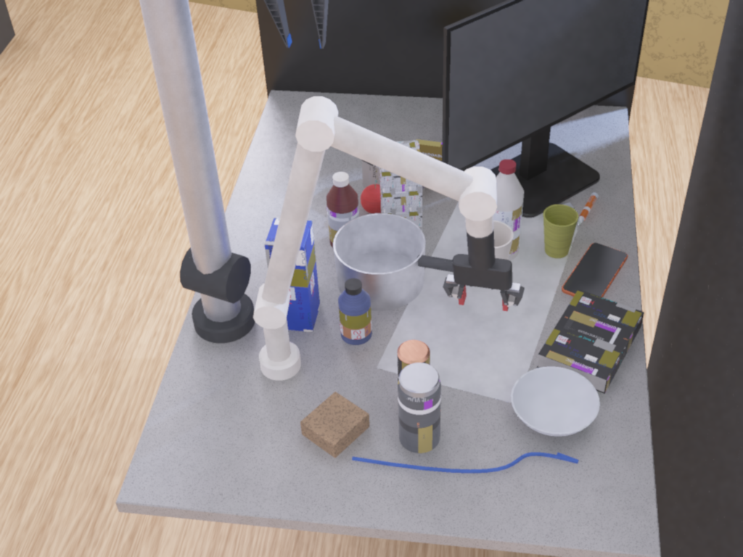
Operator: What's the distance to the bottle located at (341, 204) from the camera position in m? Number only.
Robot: 1.94
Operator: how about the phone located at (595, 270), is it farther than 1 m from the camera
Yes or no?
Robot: Yes
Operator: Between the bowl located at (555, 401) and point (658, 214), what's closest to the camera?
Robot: bowl located at (555, 401)
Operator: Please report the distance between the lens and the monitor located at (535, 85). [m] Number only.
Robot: 1.97
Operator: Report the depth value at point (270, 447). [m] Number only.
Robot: 1.67
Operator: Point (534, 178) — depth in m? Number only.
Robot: 2.15
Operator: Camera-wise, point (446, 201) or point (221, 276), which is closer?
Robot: point (221, 276)
